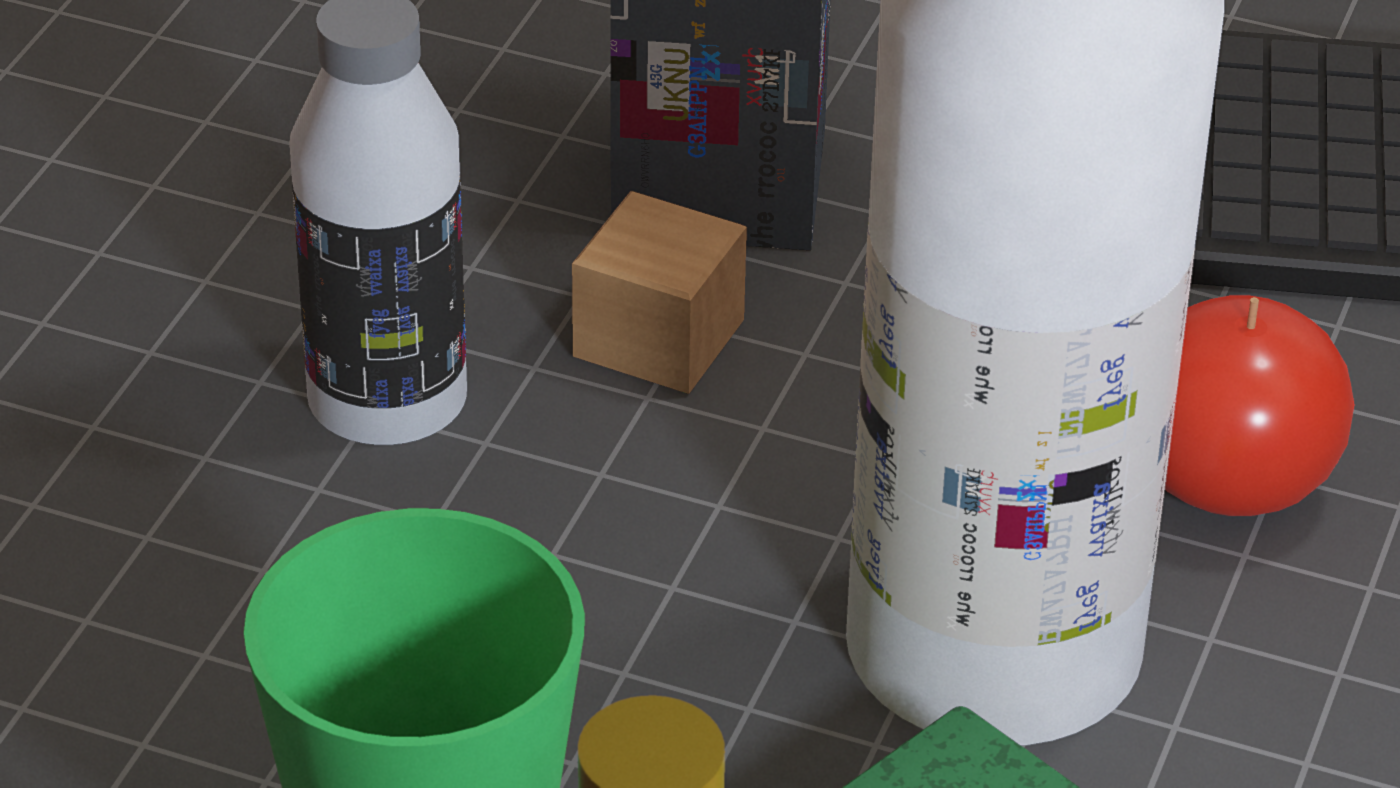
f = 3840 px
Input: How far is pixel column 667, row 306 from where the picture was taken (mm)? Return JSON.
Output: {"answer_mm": 1198}
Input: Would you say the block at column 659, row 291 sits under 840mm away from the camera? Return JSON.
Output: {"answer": false}
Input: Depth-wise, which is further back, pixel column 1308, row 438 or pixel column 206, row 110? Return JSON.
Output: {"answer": "pixel column 206, row 110"}
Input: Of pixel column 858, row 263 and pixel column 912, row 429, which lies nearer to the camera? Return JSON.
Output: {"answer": "pixel column 912, row 429"}
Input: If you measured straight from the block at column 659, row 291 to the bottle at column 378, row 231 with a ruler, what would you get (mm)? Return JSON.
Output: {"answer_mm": 100}
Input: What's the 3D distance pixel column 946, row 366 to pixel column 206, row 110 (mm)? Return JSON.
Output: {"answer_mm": 400}
